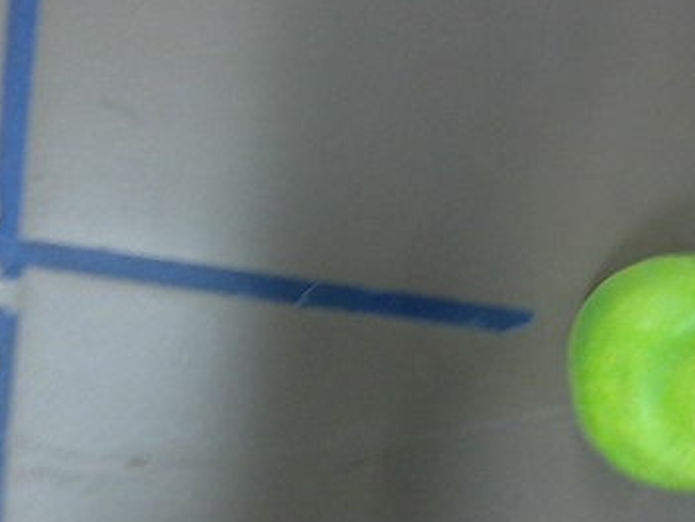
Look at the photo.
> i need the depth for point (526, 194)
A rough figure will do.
around 324mm
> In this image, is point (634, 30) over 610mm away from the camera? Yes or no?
no
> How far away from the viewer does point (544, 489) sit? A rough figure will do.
around 341mm
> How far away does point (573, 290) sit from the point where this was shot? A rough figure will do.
around 329mm
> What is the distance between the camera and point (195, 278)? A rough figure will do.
around 335mm
